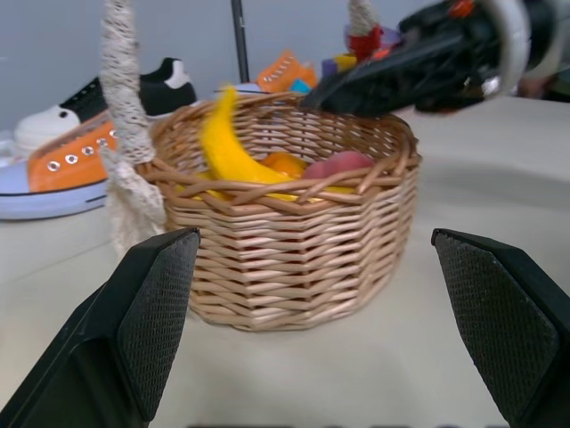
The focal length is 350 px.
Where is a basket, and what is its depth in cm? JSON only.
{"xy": [283, 265], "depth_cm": 19.2}
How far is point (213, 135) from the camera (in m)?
0.237
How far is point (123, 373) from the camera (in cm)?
6.1
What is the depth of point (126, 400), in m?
0.065
